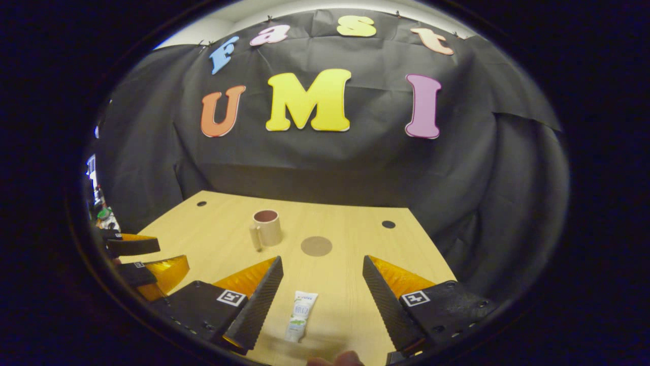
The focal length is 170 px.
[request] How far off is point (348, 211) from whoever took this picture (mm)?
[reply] 662 mm from the camera.
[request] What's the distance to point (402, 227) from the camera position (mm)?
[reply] Roughly 543 mm.
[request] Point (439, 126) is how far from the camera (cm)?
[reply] 53.7 cm, roughly.
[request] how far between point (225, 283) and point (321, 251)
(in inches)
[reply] Looks like 14.9 in.
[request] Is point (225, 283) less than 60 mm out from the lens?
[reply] no
